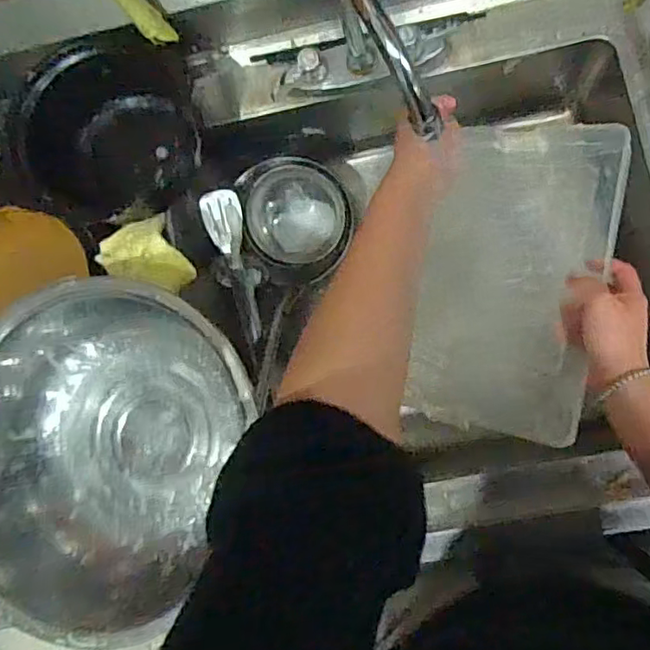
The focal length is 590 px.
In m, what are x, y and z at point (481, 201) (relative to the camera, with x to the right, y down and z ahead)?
(0.162, -0.128, 0.587)

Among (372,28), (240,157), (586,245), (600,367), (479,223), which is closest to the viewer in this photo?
(372,28)

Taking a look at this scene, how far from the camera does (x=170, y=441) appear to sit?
0.630m

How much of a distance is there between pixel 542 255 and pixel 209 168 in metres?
0.404

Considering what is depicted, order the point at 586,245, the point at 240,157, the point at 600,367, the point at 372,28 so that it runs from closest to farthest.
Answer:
the point at 372,28 → the point at 600,367 → the point at 586,245 → the point at 240,157

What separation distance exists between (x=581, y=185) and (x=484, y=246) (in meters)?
0.110

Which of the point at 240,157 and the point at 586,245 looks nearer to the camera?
the point at 586,245

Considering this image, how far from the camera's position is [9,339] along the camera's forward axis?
58.9 cm

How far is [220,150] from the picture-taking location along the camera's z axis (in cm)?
71.4

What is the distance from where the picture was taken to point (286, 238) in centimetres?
74.8

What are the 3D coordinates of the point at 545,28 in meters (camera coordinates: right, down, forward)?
(0.229, -0.308, 0.563)

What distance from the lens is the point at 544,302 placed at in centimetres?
53.2

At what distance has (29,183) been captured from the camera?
59.6 cm

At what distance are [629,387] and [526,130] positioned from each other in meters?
0.286

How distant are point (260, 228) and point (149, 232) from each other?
16.1 centimetres

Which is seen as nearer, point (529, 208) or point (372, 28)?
point (372, 28)

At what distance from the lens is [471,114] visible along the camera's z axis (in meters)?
0.603

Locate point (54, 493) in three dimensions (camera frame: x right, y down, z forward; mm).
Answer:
(-267, 165, 644)

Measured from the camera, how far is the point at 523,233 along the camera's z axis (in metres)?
0.559

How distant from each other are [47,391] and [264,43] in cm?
42.2

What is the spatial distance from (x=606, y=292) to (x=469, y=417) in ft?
0.532

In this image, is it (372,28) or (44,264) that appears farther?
(44,264)

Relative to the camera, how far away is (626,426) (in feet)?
1.408
